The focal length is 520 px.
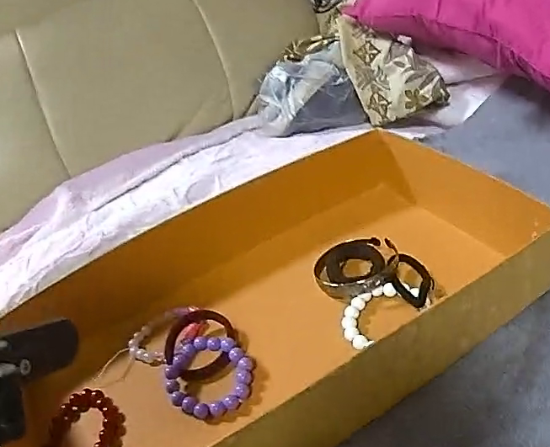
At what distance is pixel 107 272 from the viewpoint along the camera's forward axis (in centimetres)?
37.1

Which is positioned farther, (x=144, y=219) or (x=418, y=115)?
(x=418, y=115)

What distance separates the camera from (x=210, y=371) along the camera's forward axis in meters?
0.320

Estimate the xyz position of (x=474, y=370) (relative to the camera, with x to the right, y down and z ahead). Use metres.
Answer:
(0.121, 0.088, 0.289)

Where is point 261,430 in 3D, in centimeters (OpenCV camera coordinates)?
(-0.8, 9.4, 22.4)

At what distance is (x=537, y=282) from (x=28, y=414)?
0.364 metres

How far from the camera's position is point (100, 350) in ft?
1.192

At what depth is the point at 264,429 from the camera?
224 mm

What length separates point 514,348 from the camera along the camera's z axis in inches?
11.68

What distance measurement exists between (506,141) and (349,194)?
206 millimetres

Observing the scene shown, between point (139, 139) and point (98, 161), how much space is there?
61 millimetres

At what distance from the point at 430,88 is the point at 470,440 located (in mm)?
479

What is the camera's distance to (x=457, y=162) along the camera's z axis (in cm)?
38.0

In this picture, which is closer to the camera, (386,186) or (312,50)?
(386,186)

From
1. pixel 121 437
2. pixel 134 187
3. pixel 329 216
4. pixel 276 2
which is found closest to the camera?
pixel 121 437

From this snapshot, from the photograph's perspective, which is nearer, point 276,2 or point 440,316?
point 440,316

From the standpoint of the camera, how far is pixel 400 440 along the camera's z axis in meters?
0.258

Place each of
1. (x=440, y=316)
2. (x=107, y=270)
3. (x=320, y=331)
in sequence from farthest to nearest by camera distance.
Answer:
(x=107, y=270) > (x=320, y=331) > (x=440, y=316)

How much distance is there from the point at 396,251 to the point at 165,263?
0.572 ft

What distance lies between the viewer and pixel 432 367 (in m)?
0.281

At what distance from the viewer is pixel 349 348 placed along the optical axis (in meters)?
0.316

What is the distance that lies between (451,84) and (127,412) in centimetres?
55.1

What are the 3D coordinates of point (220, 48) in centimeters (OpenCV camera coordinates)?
(-8.3, -25.2, 71.1)
